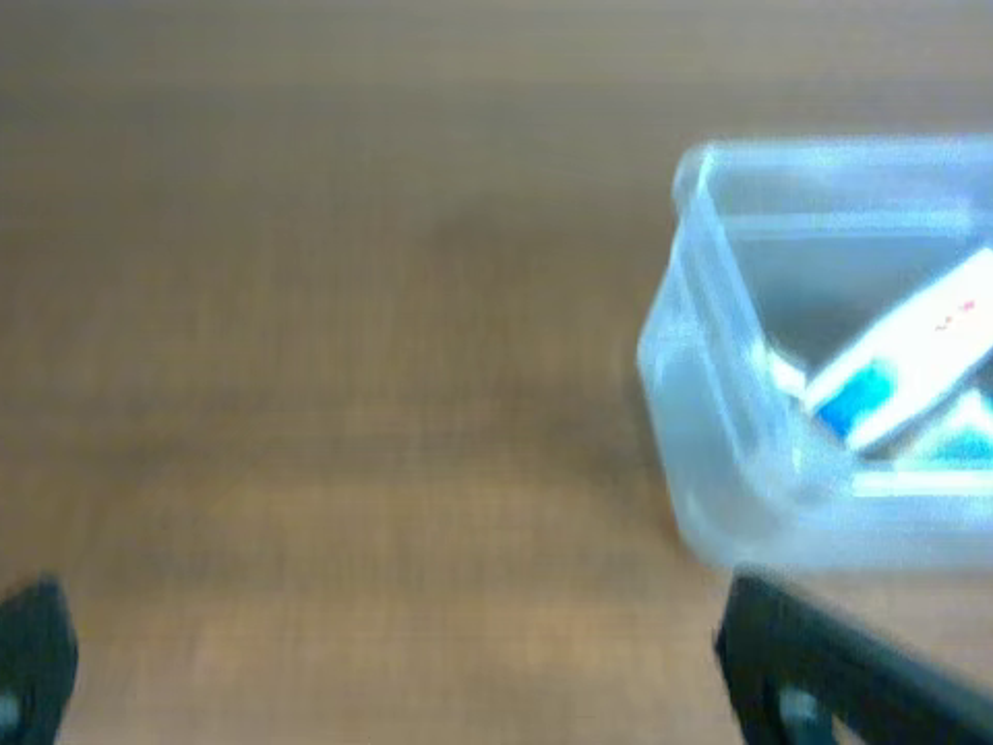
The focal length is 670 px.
Measured at the fingertips, my distance to the container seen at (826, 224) is 253 millimeters.
